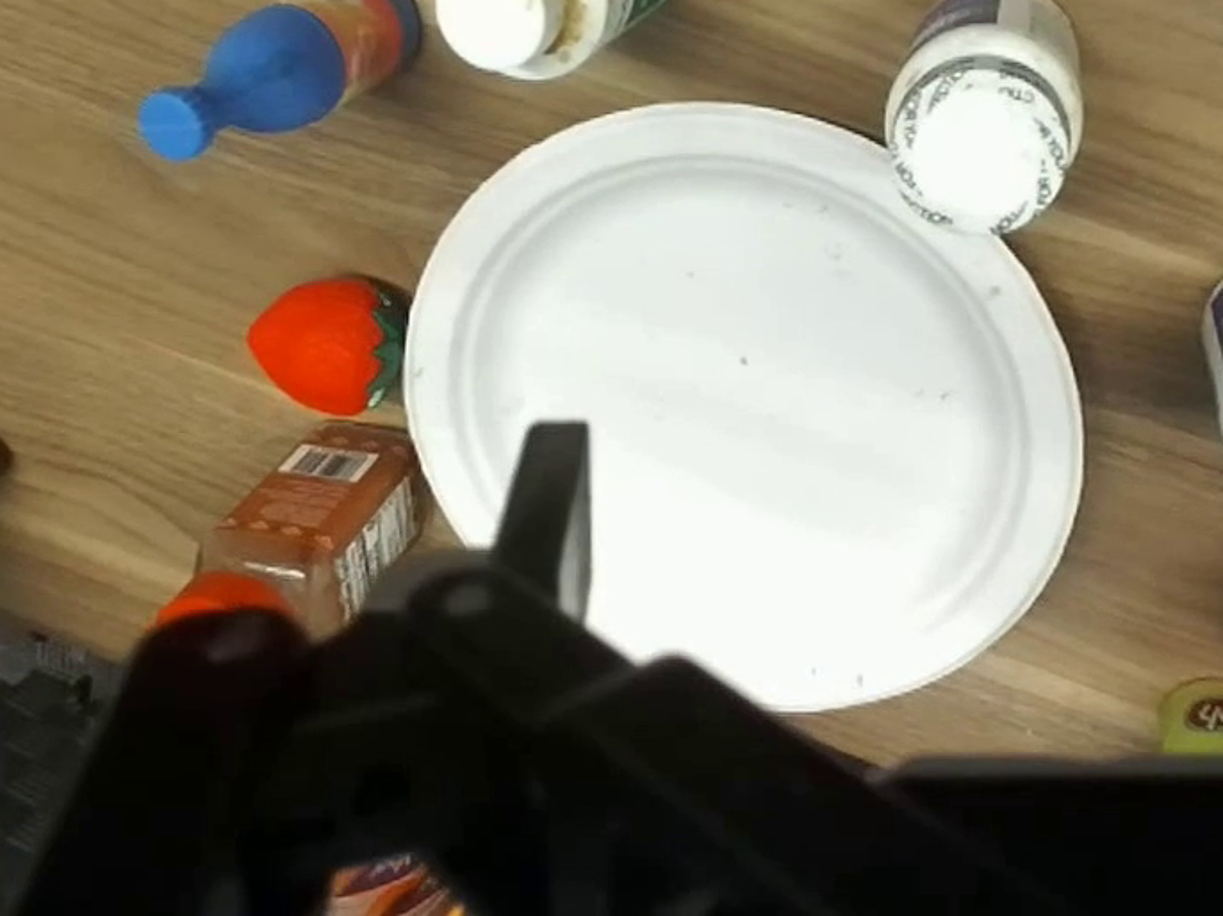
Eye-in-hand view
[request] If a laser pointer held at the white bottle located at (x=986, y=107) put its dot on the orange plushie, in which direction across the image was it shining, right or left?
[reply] left
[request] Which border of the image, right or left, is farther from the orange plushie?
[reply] right
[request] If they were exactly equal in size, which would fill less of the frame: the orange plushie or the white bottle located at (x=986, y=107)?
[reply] the orange plushie
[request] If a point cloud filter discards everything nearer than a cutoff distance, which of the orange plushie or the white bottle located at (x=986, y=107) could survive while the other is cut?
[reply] the orange plushie
